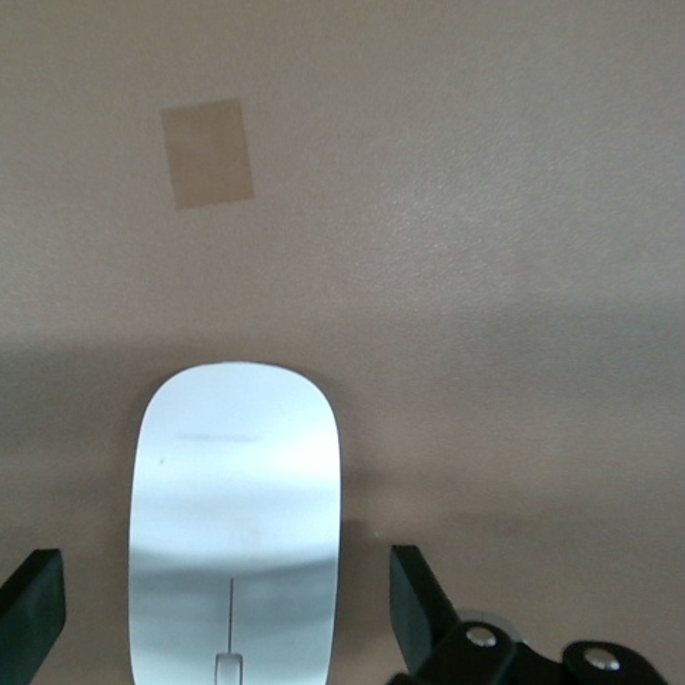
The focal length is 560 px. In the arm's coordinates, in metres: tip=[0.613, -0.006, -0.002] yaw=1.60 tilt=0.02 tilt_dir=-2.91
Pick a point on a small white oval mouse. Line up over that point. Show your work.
Small white oval mouse: pixel (236, 474)
Spot straight below the gripper: (229, 557)
Gap right in the image ≈ 0.003 m
Gap up in the image ≈ 0.029 m
Image right, in the arm's axes = (cos(yaw), sin(yaw)) = (cos(1.60), sin(1.60)) = (-0.029, 1.000)
Image up, in the arm's axes = (-sin(yaw), cos(yaw)) = (-1.000, -0.029)
Move = gap right · image right + gap up · image up = 0.003 · (-0.029, 1.000) + 0.029 · (-1.000, -0.029) = (-0.029, 0.002) m
Target = tip + move = (0.613, -0.006) + (-0.029, 0.002) = (0.584, -0.004) m
Distance to move = √((-0.029)² + 0.002²) = 0.029 m
Lined up to begin with (within 0.02 m)? 0.029 ≥ 0.02, so no
